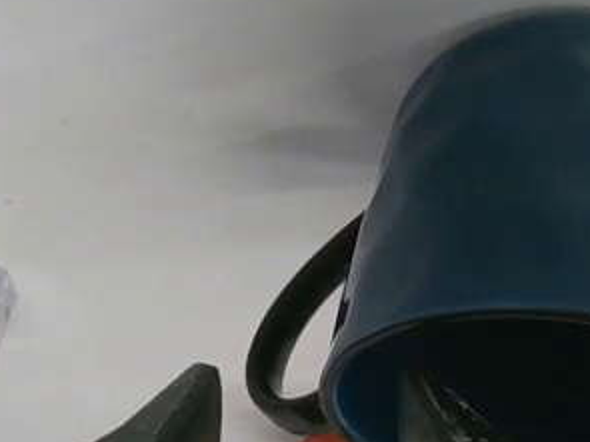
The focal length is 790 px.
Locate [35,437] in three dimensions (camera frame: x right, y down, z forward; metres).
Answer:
(-0.164, 0.137, 0.493)

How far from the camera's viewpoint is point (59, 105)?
240 millimetres

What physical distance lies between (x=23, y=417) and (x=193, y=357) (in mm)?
177

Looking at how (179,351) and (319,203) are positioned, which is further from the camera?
(179,351)

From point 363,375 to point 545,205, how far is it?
57 mm

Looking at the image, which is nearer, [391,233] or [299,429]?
[391,233]

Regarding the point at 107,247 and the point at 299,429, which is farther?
the point at 107,247

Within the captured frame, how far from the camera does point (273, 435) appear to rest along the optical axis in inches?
15.81

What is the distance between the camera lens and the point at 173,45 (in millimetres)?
210

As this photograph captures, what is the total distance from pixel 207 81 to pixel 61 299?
0.523 feet

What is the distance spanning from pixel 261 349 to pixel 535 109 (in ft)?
0.30

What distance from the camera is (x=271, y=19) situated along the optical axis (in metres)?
0.20

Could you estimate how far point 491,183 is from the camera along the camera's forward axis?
5.57 inches

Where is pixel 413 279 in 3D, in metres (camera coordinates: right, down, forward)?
(0.021, 0.010, 0.137)

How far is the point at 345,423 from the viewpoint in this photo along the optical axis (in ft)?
0.55

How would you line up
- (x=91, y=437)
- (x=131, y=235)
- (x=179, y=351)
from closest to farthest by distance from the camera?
(x=131, y=235)
(x=179, y=351)
(x=91, y=437)

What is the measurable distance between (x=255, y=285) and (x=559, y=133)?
16.5 cm

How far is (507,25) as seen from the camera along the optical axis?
0.581 ft

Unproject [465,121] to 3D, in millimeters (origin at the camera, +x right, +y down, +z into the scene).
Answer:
(34, -20, 158)

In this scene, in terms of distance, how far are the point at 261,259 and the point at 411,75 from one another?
10.3 cm

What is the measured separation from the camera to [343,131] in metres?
0.22

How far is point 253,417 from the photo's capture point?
15.30 inches

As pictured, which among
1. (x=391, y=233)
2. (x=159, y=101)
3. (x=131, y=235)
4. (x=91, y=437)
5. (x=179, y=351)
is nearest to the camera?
(x=391, y=233)
